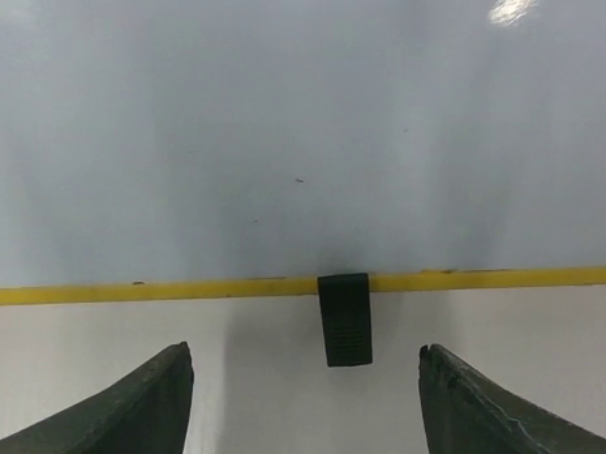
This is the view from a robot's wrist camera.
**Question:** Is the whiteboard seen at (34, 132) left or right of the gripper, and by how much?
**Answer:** Left: 5.6 cm.

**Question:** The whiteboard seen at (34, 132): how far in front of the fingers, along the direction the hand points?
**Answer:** Roughly 1.8 cm.

